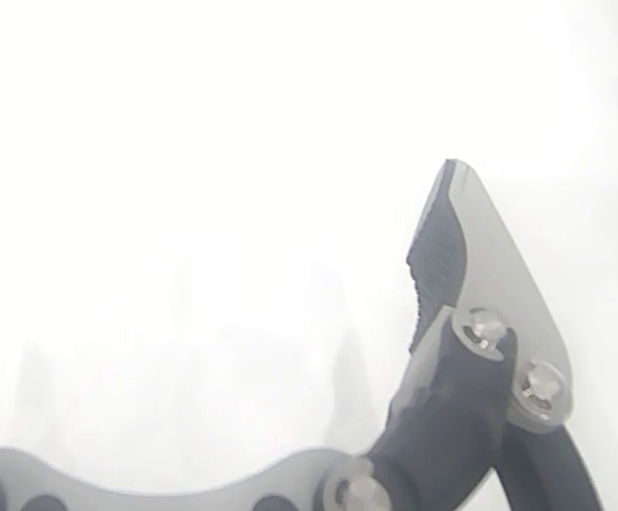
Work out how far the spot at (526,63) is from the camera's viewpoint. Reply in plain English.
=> About 282mm.
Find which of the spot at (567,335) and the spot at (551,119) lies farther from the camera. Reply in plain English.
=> It would be the spot at (551,119).
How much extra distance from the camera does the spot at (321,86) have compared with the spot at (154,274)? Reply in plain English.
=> Close to 43mm.
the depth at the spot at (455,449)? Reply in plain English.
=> Looks like 79mm.
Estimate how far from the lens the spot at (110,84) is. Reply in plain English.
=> 260mm or so.
